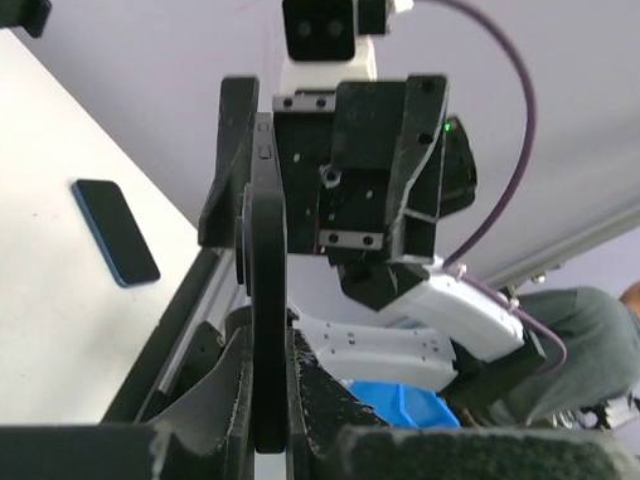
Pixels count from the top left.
The physical length of the phone at (102, 203) comes to roughly 15 cm.
Seen from the camera, the phone at (102, 203) lies at a depth of 61 cm.
